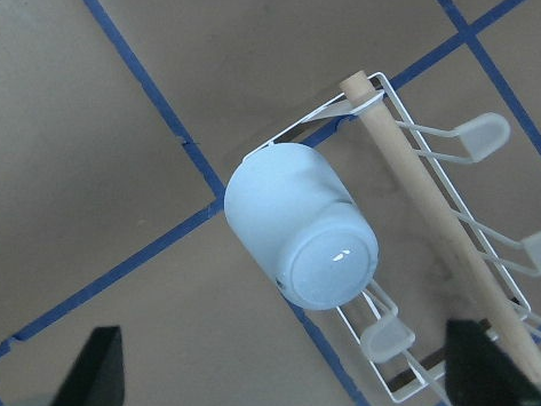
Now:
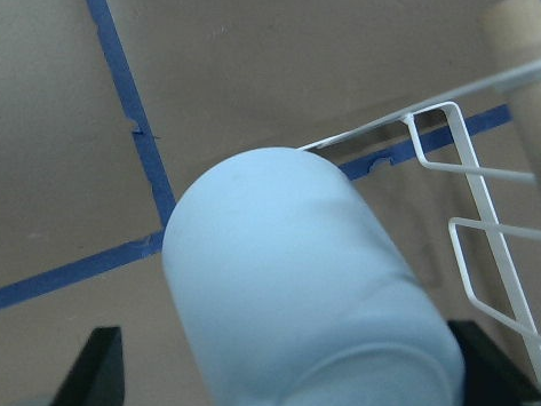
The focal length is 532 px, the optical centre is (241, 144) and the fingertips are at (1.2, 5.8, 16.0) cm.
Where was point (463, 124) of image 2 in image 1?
[389, 84]
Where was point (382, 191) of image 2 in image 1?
[346, 140]
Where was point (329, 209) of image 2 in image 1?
[304, 175]
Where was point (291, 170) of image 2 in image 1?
[282, 158]
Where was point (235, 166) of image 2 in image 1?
[251, 164]
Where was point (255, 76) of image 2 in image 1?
[248, 87]
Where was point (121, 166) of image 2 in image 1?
[181, 167]
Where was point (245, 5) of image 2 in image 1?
[230, 42]
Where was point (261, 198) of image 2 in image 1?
[269, 179]
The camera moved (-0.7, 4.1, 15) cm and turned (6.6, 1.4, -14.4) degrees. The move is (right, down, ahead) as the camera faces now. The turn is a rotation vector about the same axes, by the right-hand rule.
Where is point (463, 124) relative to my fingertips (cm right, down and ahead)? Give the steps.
Match in image 1: (389, 84)
Lens distortion: small
With the camera's turn undone = (389, 84) rotated by (-6.6, -1.4, 14.4) degrees = (377, 182)
Shift in x = 377 − 463 = -86 px
Pixels from centre = 377 − 241 = 136 px
Depth = (focal length × move right − pixels from centre × move ahead) ÷ shift = (532 × (-0.7) − 136 × 15) ÷ (-86) = (-372.4 − 2040) ÷ (-86) = -2412.4 ÷ (-86) = 28.1 cm
Right of the camera = (x − centre x) × depth ÷ focal length = (463 − 241) × 28.1 ÷ 532 = 11.7 cm
Down from the camera = (y − centre y) × depth ÷ focal length = (124 − 144) × 28.1 ÷ 532 = -1.1 cm
Offset = (right, down, depth) − fingertips = (11.7, -1.1, 28.1) − (1.2, 5.8, 16.0) = (10.5, -6.9, 12.1) cm
Between the fingers? no
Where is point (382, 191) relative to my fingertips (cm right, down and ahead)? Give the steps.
Match in image 1: (346, 140)
Lens distortion: small
With the camera's turn undone = (346, 140) rotated by (-6.6, -1.4, 14.4) degrees = (324, 226)
Shift in x = 324 − 382 = -58 px
Pixels from centre = 324 − 241 = 83 px
Depth = (focal length × move right − pixels from centre × move ahead) ÷ shift = (532 × (-0.7) − 83 × 15) ÷ (-58) = (-372.4 − 1245) ÷ (-58) = -1617.4 ÷ (-58) = 27.9 cm
Right of the camera = (x − centre x) × depth ÷ focal length = (382 − 241) × 27.9 ÷ 532 = 7.4 cm
Down from the camera = (y − centre y) × depth ÷ focal length = (191 − 144) × 27.9 ÷ 532 = 2.5 cm
Offset = (right, down, depth) − fingertips = (7.4, 2.5, 27.9) − (1.2, 5.8, 16.0) = (6.2, -3.3, 11.9) cm
Between the fingers? no
